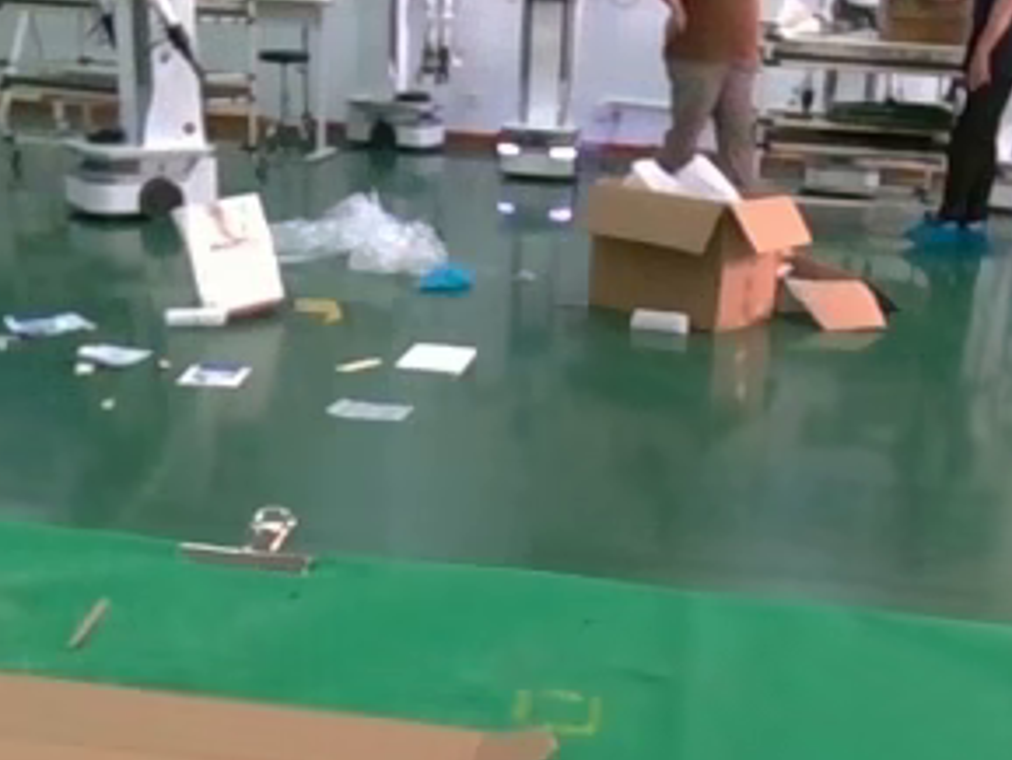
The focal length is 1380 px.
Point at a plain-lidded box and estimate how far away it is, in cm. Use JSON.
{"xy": [702, 260], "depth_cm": 421.9}
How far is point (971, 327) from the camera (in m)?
4.379
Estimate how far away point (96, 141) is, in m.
5.050
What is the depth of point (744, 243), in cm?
421.0
